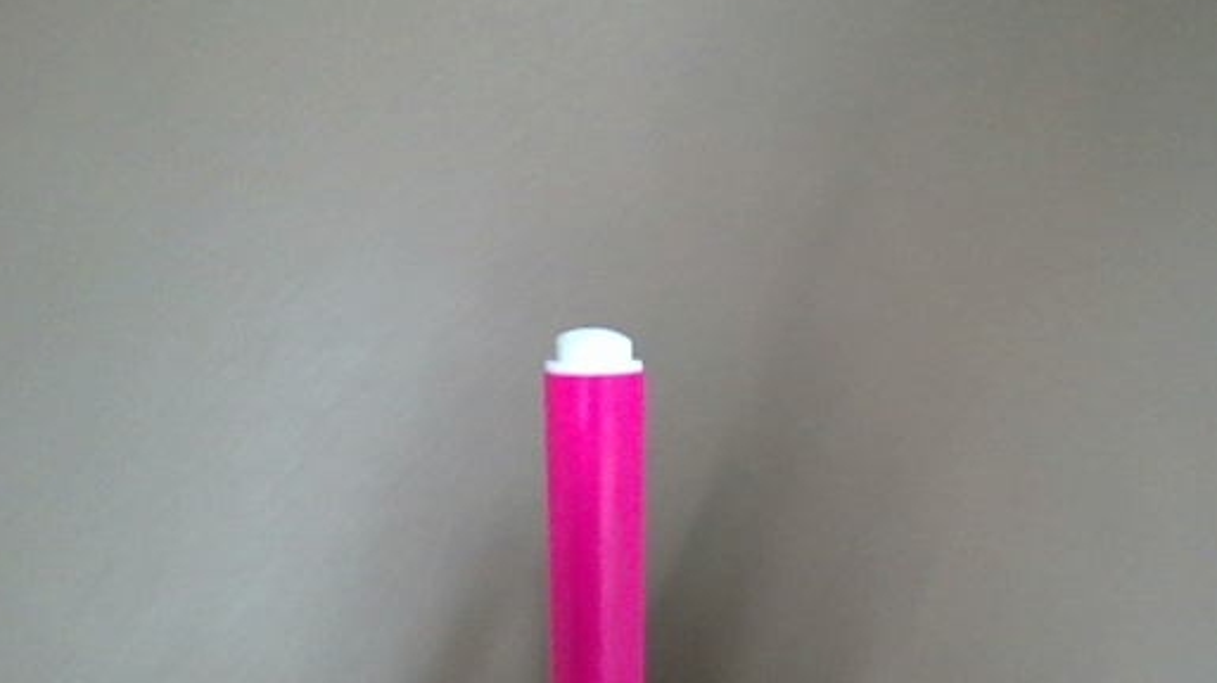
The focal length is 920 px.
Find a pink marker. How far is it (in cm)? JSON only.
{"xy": [594, 378], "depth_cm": 13.9}
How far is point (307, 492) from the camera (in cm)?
28.7
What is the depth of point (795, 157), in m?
0.327
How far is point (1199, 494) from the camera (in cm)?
36.1
